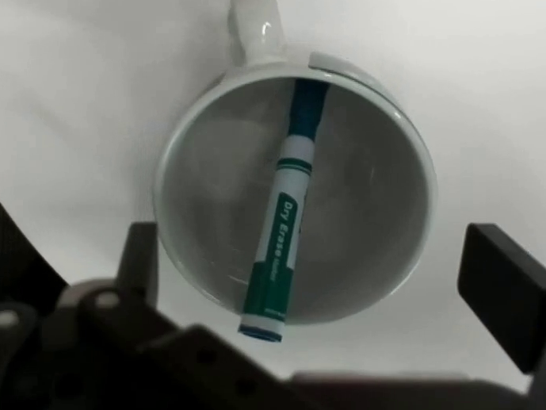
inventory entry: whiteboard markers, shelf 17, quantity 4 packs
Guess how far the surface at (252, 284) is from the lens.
10.4in
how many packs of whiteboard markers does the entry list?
4 packs
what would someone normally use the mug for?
it's normally used for drinking things like coffee or tea.
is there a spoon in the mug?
no, there's no spoon in the mug.
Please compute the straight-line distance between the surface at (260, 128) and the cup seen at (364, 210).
2.8in
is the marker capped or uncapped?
the marker is capped.
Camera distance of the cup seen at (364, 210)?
12.4in
